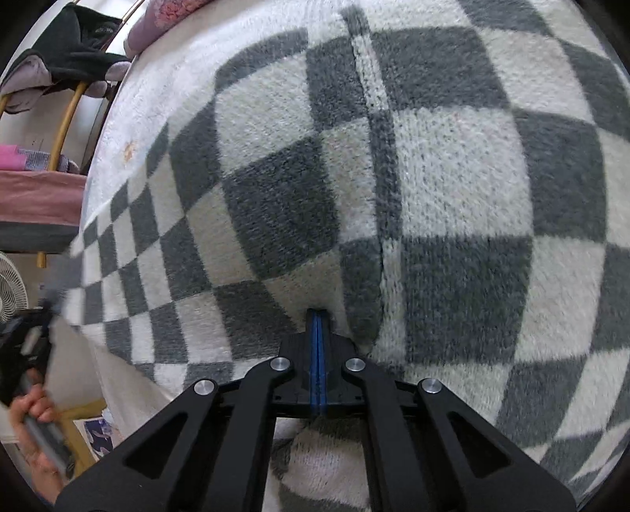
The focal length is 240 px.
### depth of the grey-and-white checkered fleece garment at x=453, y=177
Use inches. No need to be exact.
3

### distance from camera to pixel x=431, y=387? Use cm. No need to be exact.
6

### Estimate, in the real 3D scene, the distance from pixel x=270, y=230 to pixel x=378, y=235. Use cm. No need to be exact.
5

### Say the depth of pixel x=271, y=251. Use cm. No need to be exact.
11

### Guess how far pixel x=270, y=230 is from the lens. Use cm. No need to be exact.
11

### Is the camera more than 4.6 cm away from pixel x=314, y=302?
Yes

